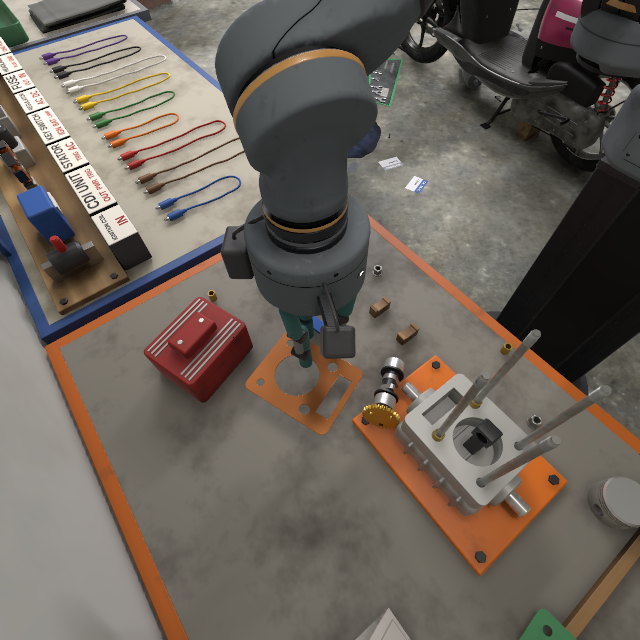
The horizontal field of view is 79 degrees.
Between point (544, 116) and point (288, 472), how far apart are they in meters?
2.13

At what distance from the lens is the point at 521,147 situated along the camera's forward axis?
6.957 ft

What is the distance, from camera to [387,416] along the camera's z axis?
0.49 m

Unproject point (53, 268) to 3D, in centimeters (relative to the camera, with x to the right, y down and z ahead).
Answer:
(-43.2, -8.4, 63.2)

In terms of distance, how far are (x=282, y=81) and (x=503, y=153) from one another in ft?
7.54

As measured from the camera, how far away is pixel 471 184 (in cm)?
197.1

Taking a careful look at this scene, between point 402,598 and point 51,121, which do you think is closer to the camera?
point 402,598

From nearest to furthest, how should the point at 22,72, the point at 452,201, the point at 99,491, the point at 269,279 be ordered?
the point at 269,279, the point at 99,491, the point at 22,72, the point at 452,201

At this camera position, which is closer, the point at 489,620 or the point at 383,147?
the point at 489,620

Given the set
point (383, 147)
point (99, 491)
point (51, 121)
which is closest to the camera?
point (99, 491)

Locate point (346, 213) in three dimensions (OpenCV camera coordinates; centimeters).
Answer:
(1.9, -7.7, 28.2)

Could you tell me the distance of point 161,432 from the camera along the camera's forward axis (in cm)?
52.5

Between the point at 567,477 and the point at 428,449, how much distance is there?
0.649 feet

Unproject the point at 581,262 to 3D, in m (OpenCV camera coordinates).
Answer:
(0.559, -0.123, 0.833)

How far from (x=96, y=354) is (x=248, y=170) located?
0.47 metres

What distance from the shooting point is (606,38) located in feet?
1.33

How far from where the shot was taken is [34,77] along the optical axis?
41.56 inches

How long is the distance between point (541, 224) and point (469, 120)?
86.7 centimetres

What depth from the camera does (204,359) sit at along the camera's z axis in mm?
512

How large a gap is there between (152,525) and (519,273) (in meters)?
1.65

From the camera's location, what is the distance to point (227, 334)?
1.744 feet

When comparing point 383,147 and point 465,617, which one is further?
point 383,147

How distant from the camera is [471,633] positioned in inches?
15.90
